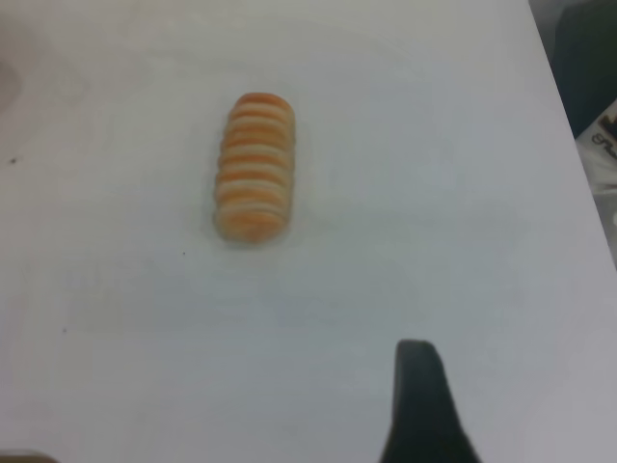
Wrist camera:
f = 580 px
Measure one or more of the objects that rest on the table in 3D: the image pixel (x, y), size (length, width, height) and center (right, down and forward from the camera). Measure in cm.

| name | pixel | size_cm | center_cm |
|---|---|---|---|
| orange striped bread roll | [254, 177] | [13.7, 6.0, 4.3] | [-4.3, -5.1, 49.2] |

